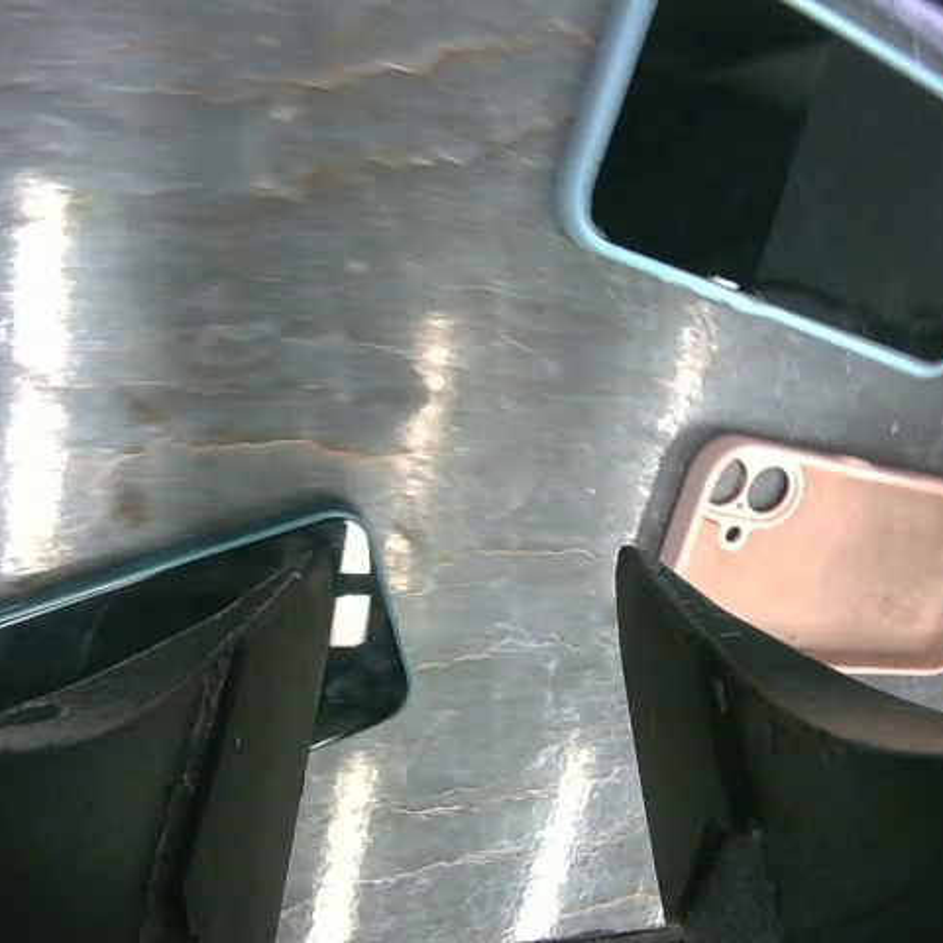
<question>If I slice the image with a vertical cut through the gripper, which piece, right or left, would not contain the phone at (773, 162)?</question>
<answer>Left</answer>
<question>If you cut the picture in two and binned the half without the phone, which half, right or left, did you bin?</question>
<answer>Left</answer>
